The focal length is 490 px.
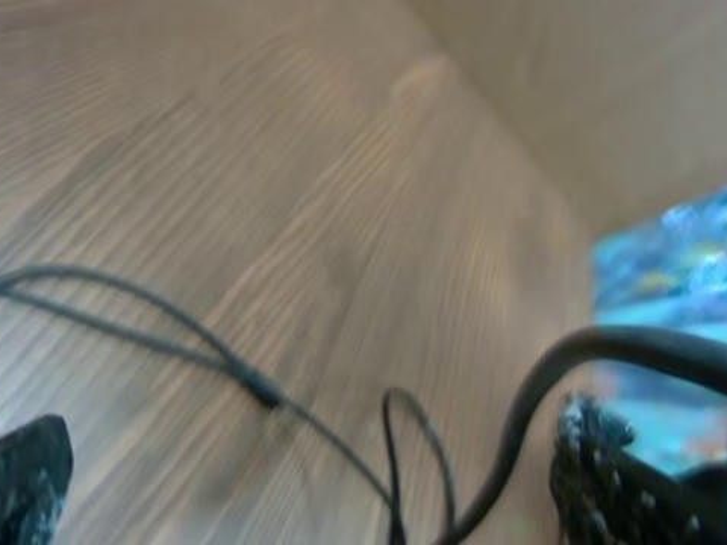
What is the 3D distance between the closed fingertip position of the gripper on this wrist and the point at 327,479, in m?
0.234

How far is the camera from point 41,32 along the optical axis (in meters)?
0.292

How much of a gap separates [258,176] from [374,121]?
203 millimetres

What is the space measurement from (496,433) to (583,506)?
15.16 inches

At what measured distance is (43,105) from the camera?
0.899ft

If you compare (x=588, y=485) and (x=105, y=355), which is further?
(x=105, y=355)

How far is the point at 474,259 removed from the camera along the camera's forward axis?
55.9cm

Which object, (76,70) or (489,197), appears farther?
(489,197)

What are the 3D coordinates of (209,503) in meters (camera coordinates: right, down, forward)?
(-0.081, 0.122, 0.251)

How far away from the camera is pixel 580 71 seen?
0.741 meters

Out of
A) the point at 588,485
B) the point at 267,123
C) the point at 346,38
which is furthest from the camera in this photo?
the point at 346,38

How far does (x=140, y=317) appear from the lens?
0.264 m

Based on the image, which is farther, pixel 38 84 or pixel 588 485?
pixel 38 84

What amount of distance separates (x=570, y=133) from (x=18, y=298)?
0.787m

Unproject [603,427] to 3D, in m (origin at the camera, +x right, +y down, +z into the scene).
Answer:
(0.252, 0.164, 0.542)

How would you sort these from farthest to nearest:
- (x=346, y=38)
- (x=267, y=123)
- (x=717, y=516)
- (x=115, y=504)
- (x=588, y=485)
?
1. (x=346, y=38)
2. (x=267, y=123)
3. (x=115, y=504)
4. (x=588, y=485)
5. (x=717, y=516)

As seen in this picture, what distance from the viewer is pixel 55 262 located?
0.243 meters

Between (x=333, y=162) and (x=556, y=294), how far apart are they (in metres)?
0.380

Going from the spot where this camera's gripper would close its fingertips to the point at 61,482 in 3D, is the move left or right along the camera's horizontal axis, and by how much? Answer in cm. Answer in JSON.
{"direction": "left", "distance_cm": 4.7}

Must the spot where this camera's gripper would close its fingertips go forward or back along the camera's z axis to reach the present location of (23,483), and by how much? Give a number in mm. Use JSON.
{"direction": "back", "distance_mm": 20}

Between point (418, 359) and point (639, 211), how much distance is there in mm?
604

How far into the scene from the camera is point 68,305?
9.45 inches

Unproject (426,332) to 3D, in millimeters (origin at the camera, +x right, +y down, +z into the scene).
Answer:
(54, 53, 442)

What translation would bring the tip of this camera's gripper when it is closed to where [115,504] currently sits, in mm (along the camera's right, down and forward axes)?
(-106, 75, 125)

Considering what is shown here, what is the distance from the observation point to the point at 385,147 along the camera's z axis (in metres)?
0.525

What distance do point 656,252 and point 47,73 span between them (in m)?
0.927

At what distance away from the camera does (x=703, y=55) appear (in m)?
0.685
